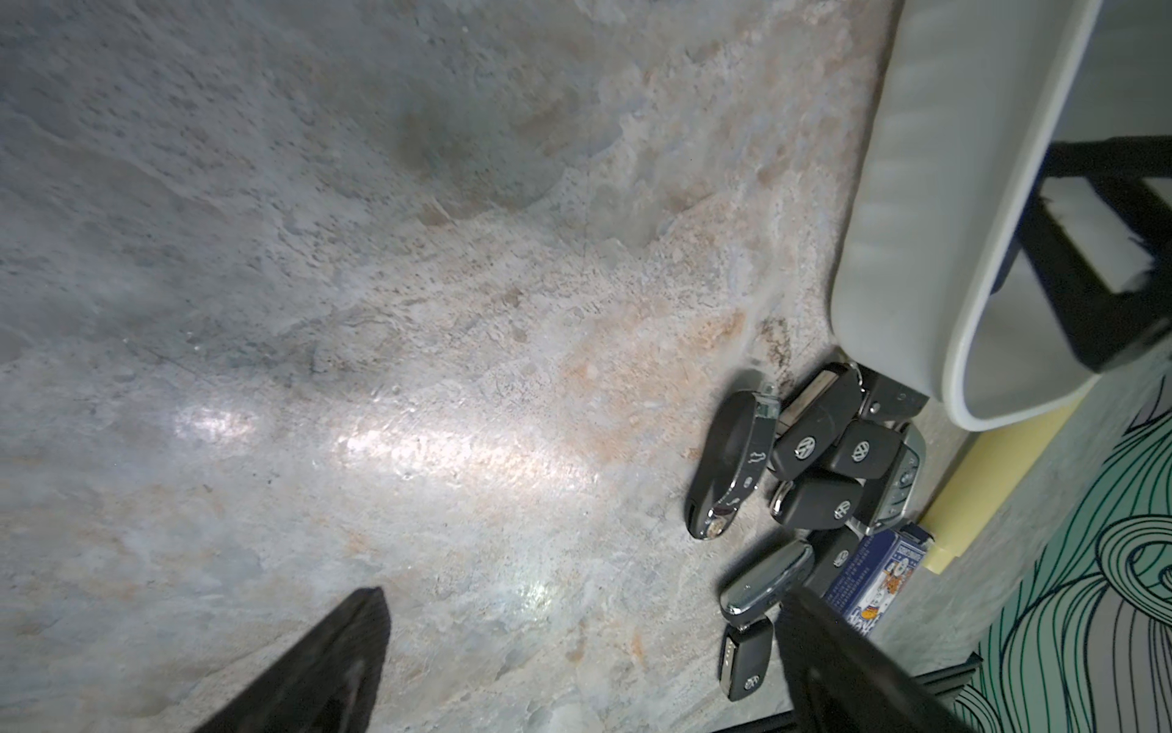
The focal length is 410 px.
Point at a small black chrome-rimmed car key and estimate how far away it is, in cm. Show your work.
Pixel: (742, 431)
Endpoints: (708, 538), (756, 392)
Span in the image = sqrt((756 - 708)^2 + (538 - 392)^2) = 154 px
True span: about 7.6 cm
Depth = focal length * true span / span in the image = 410 * 7.6 / 154 = 20.2 cm
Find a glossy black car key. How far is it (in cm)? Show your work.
Pixel: (860, 456)
Endpoints: (850, 476), (874, 422)
Span in the image = sqrt((874 - 850)^2 + (476 - 422)^2) = 59 px
True span: about 3.3 cm
Depth = focal length * true span / span in the image = 410 * 3.3 / 59 = 22.9 cm
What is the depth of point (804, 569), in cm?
25.4
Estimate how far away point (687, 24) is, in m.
0.133
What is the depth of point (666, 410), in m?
0.189
